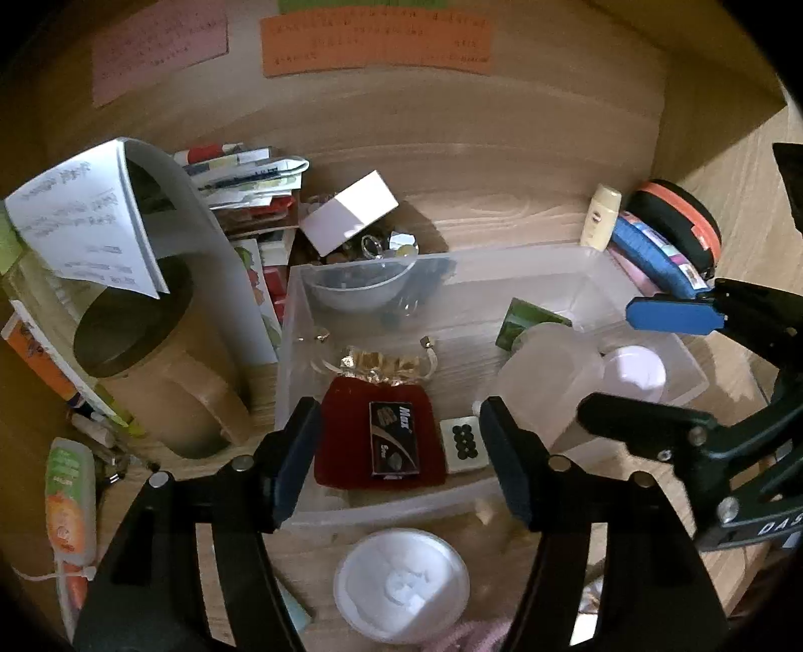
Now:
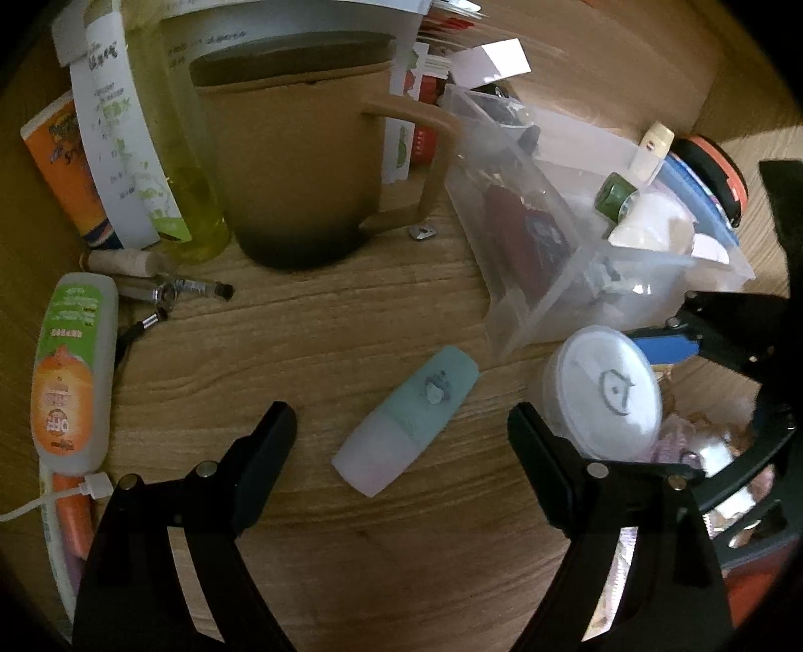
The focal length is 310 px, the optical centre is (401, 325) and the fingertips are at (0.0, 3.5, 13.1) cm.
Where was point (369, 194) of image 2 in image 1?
[211, 417]
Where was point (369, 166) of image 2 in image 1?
[194, 405]
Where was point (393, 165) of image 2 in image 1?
[267, 346]
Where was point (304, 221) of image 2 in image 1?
[177, 440]
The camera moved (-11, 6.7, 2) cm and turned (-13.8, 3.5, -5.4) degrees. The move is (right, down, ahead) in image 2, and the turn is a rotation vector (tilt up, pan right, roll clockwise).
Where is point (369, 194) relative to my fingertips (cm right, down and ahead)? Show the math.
Match in image 1: (211, 417)
Lens distortion: too large to triangulate
Depth by eye ~ 13.8 cm
Right of the camera ~ -1.5 cm
Down from the camera ~ -6.3 cm
Offset = (right, down, depth) - fingertips = (-1.5, -6.3, 13.8) - (0.0, 3.5, 13.1) = (-1.5, -9.8, 0.7) cm
Would closing now pinch that exact spot? no
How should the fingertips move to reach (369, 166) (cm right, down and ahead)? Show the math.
Match in image 1: (194, 405)
Lens distortion: too large to triangulate
Depth by eye ~ 12.2 cm
Right of the camera ~ -1.4 cm
Down from the camera ~ -6.9 cm
Offset = (right, down, depth) - fingertips = (-1.4, -6.9, 12.2) - (0.0, 3.5, 13.1) = (-1.4, -10.4, -0.9) cm
Would closing now pinch that exact spot? no
